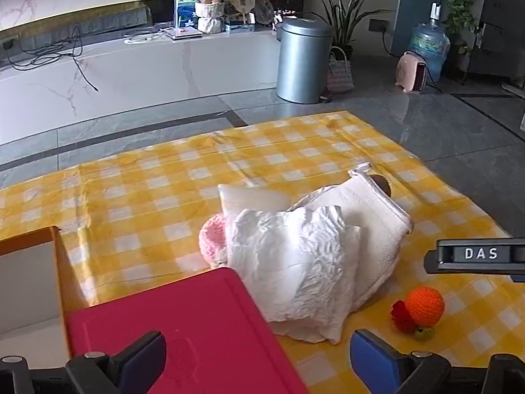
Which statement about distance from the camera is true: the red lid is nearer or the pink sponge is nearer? the red lid is nearer
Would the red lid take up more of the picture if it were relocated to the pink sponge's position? no
